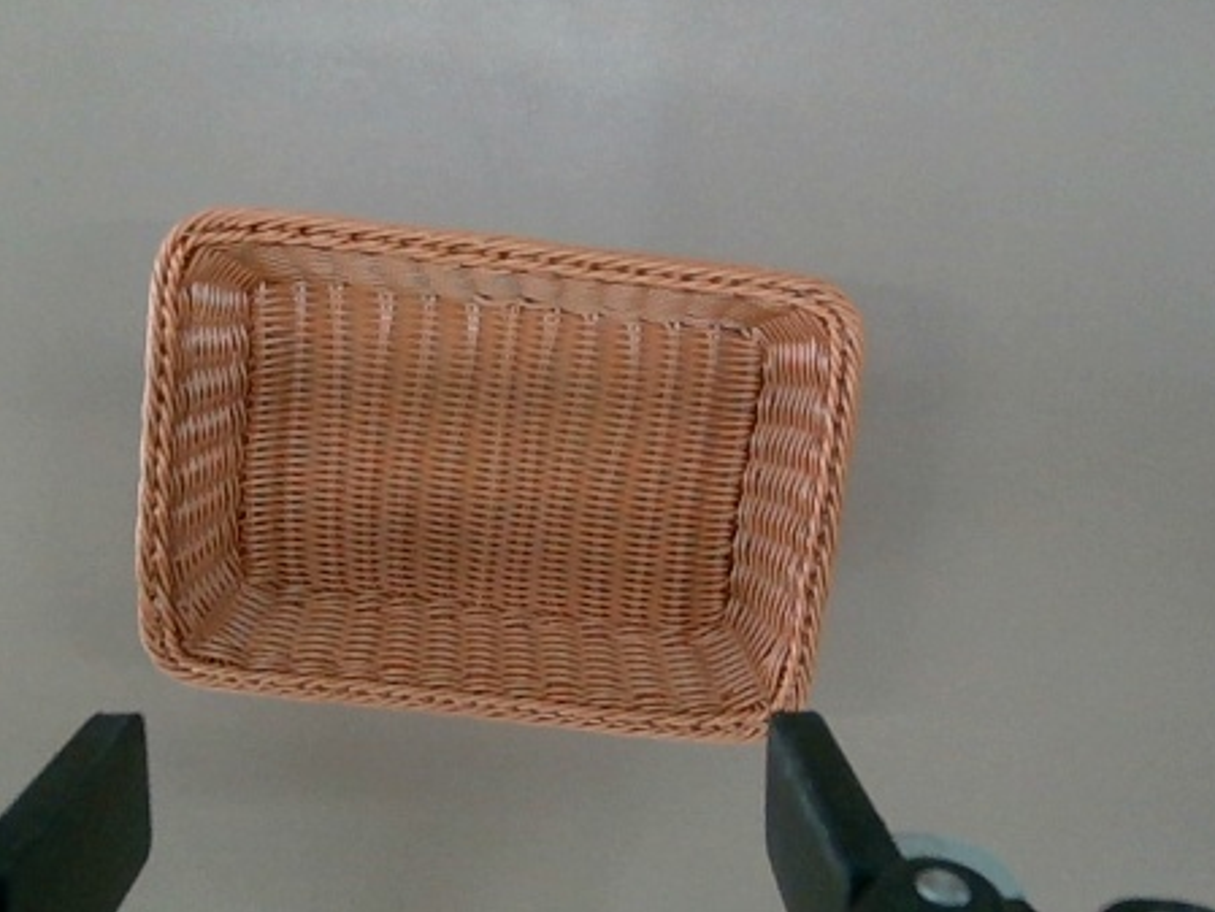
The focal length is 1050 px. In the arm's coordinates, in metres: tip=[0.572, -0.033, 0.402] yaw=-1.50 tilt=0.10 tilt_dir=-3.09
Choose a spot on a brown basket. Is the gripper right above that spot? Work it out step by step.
Brown basket: at (466, 474)
Going straight down, the gripper lands at: (507, 312)
Offset right in the image ≈ -0.024 m
Offset up in the image ≈ -0.089 m
Image right, in the arm's axes = (cos(yaw), sin(yaw)) = (cos(-1.50), sin(-1.50)) = (0.071, -0.997)
Image up, in the arm's axes = (-sin(yaw), cos(yaw)) = (0.997, 0.071)
Move = offset right * image right + offset up * image up = -0.024 * (0.071, -0.997) + (-0.089) * (0.997, 0.071) = (-0.090, 0.018) m
Goal = tip + move = (0.572, -0.033) + (-0.090, 0.018) = (0.482, -0.015) m
Distance to move = sqrt((-0.090)^2 + 0.018^2) = 0.092 m
Lined up (within 0.02 m)? 0.092 >= 0.02, so no
